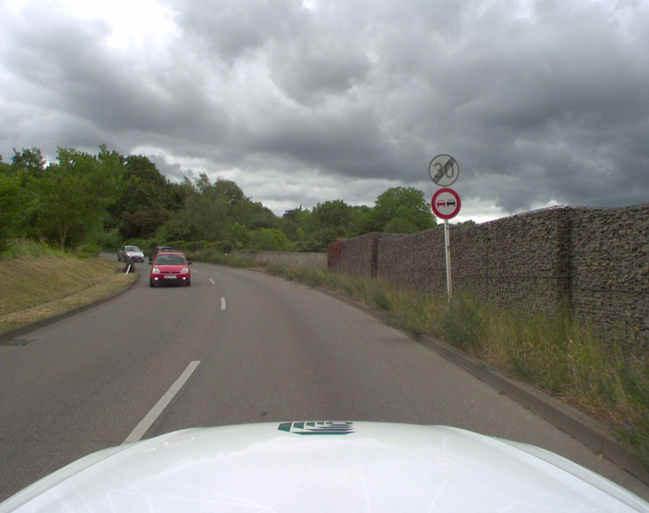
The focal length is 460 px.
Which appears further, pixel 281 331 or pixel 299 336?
pixel 281 331

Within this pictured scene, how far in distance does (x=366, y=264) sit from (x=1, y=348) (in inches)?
468

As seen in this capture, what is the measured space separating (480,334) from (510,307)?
729 mm

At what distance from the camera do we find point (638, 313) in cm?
549

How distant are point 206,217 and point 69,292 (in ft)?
151

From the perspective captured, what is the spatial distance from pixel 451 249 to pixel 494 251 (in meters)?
1.88

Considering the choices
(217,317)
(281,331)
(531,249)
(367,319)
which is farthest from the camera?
(217,317)

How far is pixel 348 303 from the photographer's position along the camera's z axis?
12923mm

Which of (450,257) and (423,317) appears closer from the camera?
(423,317)

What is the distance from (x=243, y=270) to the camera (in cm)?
3119

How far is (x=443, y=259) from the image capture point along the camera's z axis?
34.7 feet

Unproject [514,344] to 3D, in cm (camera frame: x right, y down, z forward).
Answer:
(220, 101, 545)

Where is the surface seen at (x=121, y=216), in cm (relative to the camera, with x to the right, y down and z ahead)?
(-2834, -553, 6271)

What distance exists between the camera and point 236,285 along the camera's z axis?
20.2 m

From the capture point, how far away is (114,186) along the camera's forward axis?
31.0m

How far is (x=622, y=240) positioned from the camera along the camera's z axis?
576cm

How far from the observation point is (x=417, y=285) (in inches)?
482

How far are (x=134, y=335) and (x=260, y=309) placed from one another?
13.2ft

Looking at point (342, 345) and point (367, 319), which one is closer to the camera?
point (342, 345)

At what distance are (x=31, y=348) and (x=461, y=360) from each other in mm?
6886

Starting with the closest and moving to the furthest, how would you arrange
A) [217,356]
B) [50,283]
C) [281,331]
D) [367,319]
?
[217,356]
[281,331]
[367,319]
[50,283]

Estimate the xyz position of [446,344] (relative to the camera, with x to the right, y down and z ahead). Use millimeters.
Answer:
(1750, 1258, 6761)

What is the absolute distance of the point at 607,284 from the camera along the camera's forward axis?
5991 mm
